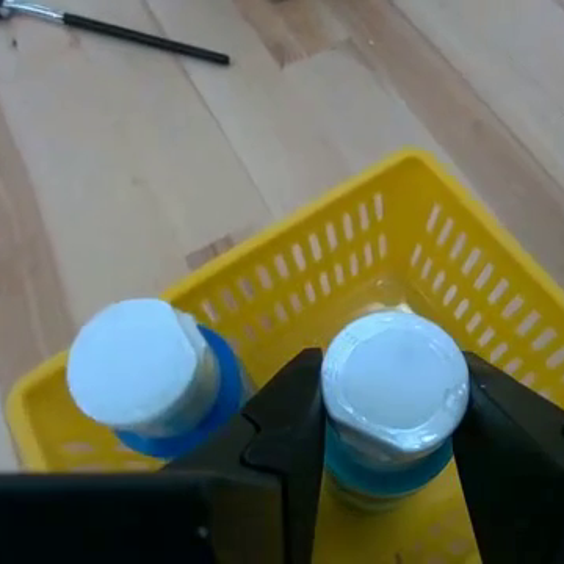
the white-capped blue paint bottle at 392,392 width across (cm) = 2.4
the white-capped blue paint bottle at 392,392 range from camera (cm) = 8.6
